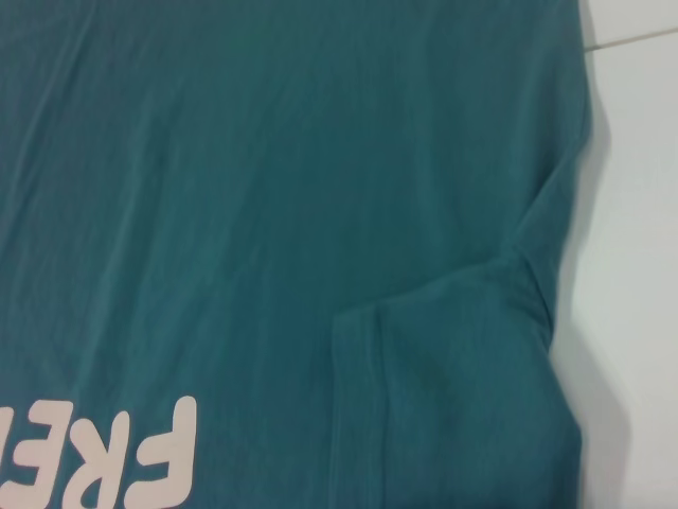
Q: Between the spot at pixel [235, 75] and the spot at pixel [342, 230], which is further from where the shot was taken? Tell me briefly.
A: The spot at pixel [235, 75], by depth.
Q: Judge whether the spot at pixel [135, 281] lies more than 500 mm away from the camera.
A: Nope.
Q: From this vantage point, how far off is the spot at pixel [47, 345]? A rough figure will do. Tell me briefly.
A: Somewhere near 346 mm.
